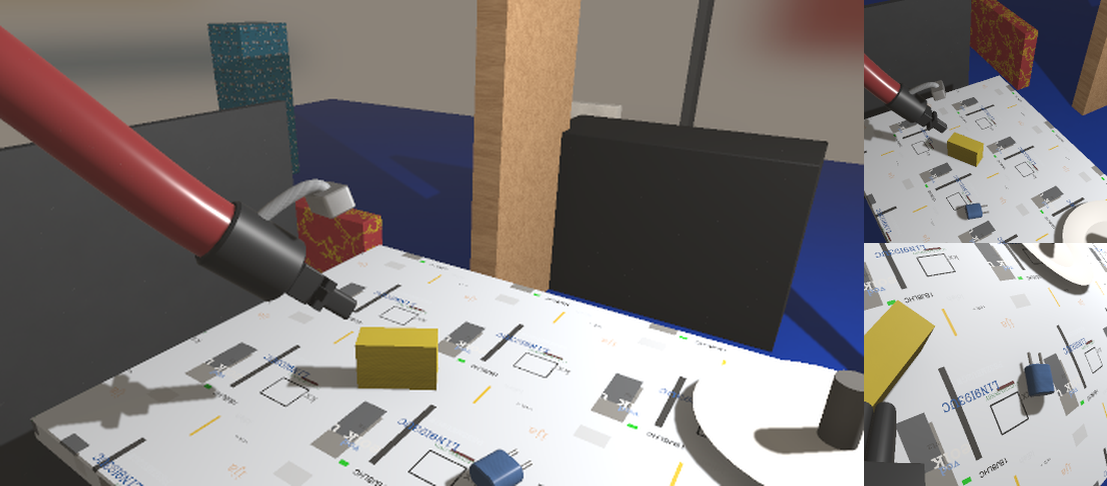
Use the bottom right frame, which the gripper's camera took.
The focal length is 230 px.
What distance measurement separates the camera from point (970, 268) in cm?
30.8

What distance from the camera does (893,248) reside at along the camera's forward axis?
26.2 cm

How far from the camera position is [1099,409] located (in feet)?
1.14

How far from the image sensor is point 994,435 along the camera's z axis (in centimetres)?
24.3

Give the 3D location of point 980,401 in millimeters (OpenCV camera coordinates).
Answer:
(-5, 40, 247)

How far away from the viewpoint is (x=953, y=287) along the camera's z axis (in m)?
0.28

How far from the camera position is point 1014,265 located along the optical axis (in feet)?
1.17

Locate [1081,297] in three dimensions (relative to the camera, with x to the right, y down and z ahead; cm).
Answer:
(20.2, -13.1, 42.6)

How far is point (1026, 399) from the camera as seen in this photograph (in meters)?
0.28

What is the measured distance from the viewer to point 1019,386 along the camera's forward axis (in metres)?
0.28

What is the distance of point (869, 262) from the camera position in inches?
9.40

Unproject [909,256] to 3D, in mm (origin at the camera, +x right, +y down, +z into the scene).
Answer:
(-93, -146, 268)
